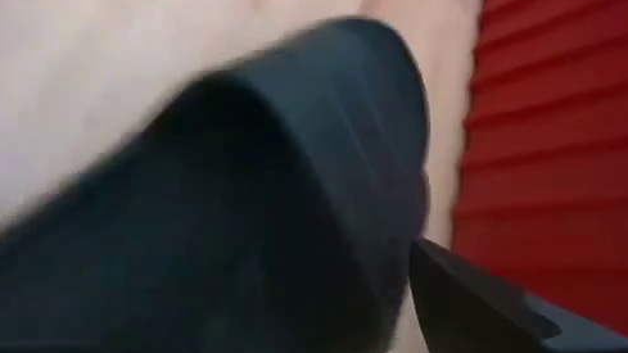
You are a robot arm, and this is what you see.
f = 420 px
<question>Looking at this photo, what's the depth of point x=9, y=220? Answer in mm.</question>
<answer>107</answer>
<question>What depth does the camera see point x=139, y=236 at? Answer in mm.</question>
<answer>121</answer>
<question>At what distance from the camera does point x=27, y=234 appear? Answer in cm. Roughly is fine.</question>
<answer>11</answer>
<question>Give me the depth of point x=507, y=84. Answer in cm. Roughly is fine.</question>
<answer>26</answer>
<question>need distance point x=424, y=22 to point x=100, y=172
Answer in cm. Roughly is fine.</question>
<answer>21</answer>
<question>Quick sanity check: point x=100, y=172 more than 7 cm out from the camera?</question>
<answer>Yes.</answer>
